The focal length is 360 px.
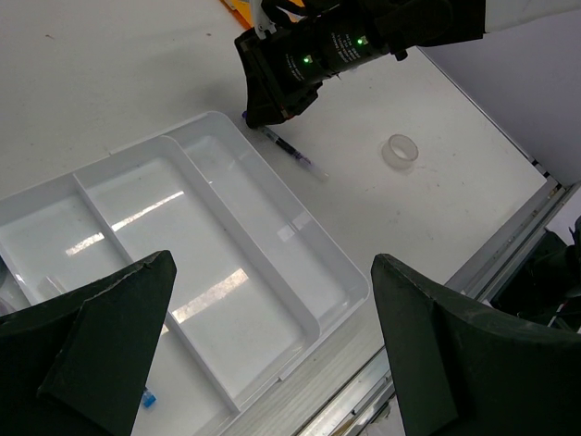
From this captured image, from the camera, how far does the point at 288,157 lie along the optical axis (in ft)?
1.555

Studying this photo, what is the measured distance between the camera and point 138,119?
0.427 m

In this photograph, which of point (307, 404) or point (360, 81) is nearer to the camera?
point (307, 404)

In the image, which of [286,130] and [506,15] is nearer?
[506,15]

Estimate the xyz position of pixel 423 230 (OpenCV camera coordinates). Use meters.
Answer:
(0.179, 0.018, 0.492)

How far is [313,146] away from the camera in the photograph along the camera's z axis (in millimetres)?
498

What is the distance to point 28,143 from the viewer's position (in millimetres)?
370

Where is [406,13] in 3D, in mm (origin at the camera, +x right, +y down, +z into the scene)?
(89, -156, 277)

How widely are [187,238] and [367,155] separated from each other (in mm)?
287

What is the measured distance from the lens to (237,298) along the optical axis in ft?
1.188

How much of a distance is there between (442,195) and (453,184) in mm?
36

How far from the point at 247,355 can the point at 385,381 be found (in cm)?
15.1

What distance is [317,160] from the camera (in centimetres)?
48.9

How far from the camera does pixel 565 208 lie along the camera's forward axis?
613mm

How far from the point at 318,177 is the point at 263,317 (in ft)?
0.658

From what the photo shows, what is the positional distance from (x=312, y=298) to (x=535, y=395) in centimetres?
33.9

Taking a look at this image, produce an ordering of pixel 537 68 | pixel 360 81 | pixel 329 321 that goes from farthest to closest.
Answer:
pixel 537 68 → pixel 360 81 → pixel 329 321

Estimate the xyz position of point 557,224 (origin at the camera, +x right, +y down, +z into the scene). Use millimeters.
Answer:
(430, 10, 585)

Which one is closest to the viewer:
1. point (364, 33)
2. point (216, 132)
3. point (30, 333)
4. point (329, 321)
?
point (30, 333)

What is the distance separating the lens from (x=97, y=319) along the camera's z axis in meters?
0.090

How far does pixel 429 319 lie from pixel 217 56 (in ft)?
1.703

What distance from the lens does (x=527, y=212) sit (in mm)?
587

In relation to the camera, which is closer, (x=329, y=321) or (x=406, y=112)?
(x=329, y=321)
